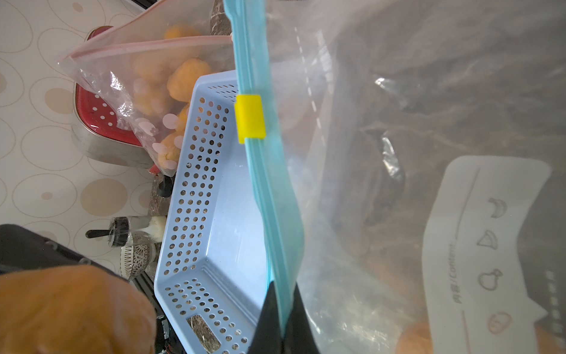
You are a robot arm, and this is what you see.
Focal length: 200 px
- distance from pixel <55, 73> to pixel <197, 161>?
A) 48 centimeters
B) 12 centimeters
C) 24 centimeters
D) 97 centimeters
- A
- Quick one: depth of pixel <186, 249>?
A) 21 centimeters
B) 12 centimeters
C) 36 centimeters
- C
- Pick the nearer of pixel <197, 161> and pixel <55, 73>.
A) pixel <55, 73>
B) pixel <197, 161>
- B
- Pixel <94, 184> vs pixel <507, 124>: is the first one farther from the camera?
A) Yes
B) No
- A
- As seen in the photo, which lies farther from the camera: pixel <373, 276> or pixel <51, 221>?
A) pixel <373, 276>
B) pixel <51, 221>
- B
